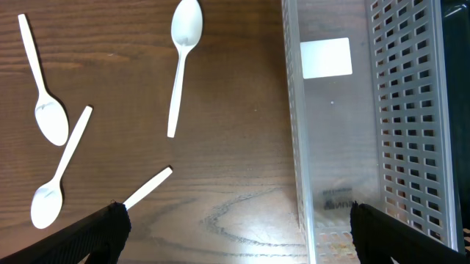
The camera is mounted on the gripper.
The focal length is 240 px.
1. Is the white handle seen at (x=76, y=136) beyond where the jaws end up after a 100 mm advance along their pointing direction?
yes
2. Is the white plastic spoon seen at (x=46, y=205) beyond where the jaws end up after a 200 mm advance along their pointing direction?
no
3. Should the jaws be shifted right to match up with the white handle seen at (x=76, y=136)?
no
4. How far do I shift left or right to line up with the white plastic spoon seen at (x=46, y=205)?
240 mm to the left
